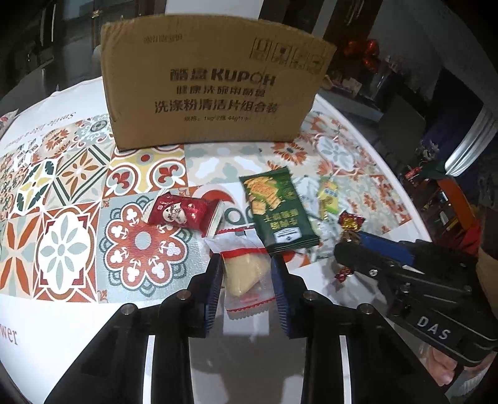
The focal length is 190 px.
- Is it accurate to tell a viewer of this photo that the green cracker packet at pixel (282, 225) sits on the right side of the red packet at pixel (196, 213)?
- yes
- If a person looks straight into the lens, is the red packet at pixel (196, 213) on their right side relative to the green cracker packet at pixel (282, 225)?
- yes
